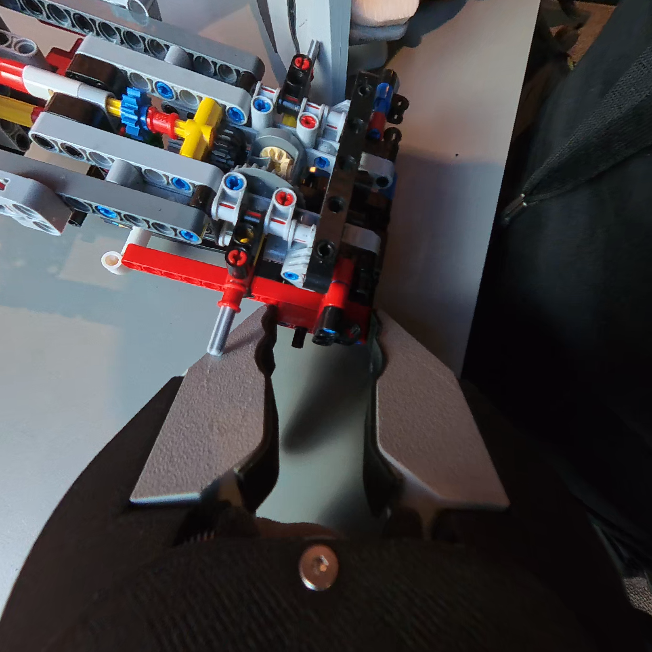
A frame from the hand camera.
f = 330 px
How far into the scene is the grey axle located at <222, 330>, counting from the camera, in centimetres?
about 9.9 cm
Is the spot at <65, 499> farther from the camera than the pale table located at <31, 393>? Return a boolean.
false
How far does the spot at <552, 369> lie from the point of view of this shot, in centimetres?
about 15.1 cm
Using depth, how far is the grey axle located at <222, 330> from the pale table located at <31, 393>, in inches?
about 4.3 in
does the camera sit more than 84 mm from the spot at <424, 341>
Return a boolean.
true
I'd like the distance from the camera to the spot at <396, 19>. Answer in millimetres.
about 156 mm
